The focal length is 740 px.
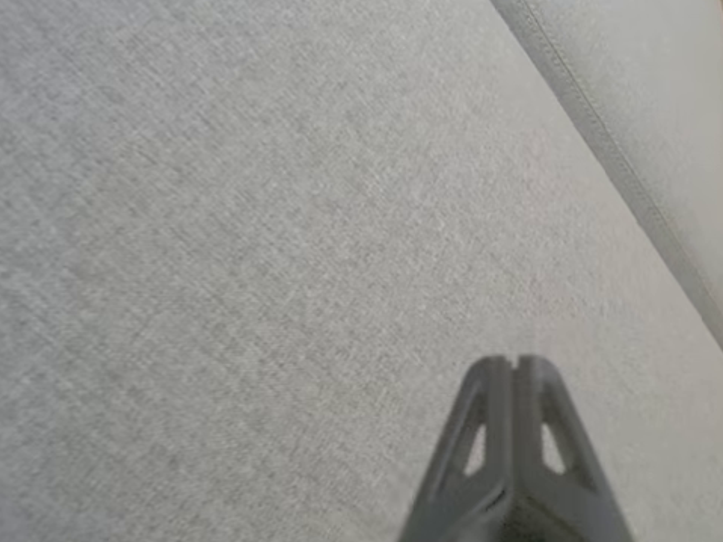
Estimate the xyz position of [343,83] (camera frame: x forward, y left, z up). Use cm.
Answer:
(25.4, 0.5, 6.2)

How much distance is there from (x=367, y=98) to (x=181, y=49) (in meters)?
0.07

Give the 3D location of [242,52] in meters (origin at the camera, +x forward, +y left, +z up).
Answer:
(0.225, 0.033, 0.062)

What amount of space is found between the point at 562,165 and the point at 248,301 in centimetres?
23.2

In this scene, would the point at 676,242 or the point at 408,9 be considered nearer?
the point at 408,9

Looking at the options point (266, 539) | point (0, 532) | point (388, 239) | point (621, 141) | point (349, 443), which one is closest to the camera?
point (0, 532)

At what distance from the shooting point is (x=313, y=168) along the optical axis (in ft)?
0.74

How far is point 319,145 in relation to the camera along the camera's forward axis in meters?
0.23

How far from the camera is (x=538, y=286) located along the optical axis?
0.967 feet

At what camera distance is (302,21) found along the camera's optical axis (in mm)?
251

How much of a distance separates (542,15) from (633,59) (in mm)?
121

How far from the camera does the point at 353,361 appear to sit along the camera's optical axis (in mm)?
207

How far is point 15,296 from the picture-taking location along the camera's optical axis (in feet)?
0.51

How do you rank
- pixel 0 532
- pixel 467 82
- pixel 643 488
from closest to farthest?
pixel 0 532
pixel 643 488
pixel 467 82

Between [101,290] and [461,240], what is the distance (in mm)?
134

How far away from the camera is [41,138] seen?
0.17 m

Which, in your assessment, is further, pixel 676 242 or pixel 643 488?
pixel 676 242

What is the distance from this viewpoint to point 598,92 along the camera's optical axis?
60.2 centimetres

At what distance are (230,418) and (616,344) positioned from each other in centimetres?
21.3

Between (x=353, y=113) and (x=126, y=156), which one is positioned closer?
(x=126, y=156)

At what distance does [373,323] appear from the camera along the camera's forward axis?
0.714 ft

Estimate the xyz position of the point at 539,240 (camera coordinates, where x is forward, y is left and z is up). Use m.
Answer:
(0.311, -0.076, 0.013)

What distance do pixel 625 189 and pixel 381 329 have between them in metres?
0.48
